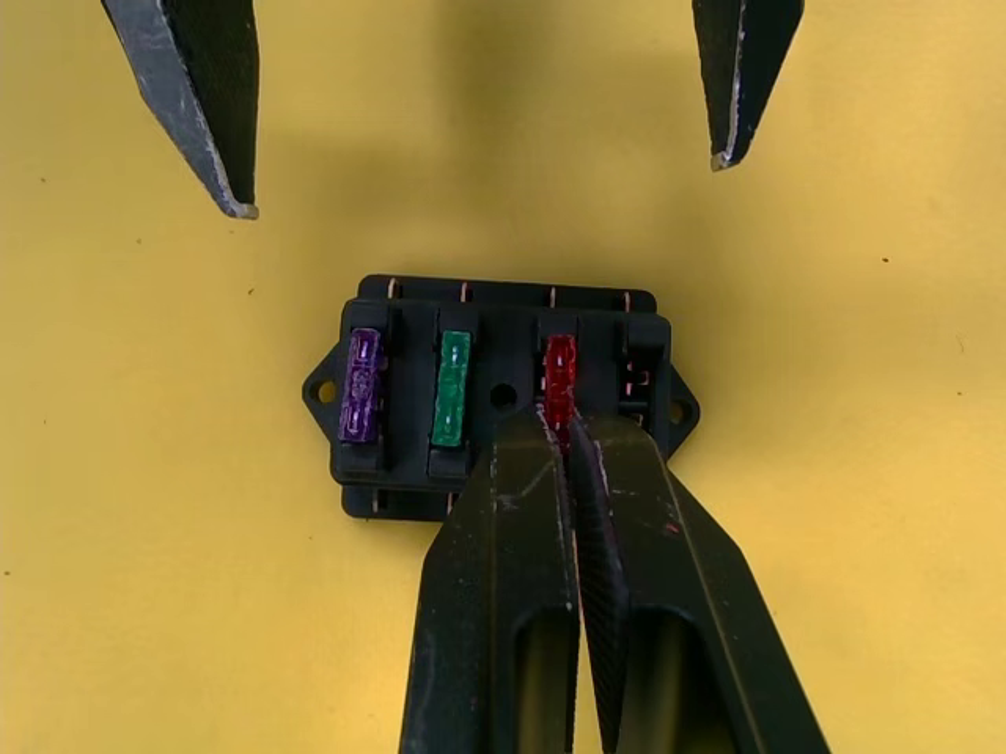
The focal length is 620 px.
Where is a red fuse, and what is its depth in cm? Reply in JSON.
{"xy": [560, 352], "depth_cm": 11.5}
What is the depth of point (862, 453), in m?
0.13
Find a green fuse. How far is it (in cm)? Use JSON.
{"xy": [456, 344], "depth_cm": 11.7}
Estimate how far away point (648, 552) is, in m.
0.06
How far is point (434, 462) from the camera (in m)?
0.12
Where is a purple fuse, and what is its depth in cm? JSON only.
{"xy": [362, 391], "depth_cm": 11.4}
